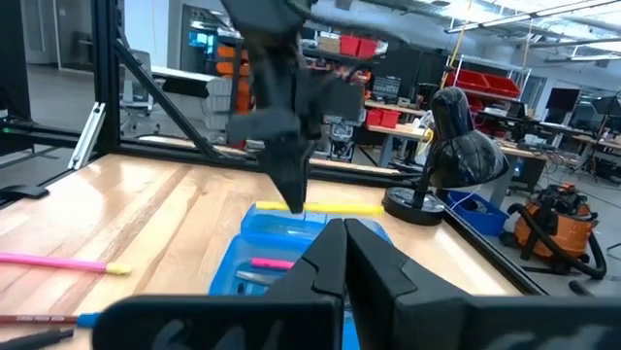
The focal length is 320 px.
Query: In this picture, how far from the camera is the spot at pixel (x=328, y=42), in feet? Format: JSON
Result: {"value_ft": 6.9}
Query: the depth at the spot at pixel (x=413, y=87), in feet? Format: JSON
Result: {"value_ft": 13.0}
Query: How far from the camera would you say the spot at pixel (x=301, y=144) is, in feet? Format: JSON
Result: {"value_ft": 1.0}
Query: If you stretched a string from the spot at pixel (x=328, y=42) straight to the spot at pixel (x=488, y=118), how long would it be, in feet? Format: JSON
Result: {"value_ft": 7.6}
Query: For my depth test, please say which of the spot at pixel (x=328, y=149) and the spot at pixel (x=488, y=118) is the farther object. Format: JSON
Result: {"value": "spot at pixel (x=488, y=118)"}
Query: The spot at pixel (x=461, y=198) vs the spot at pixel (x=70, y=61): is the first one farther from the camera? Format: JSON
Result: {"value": false}
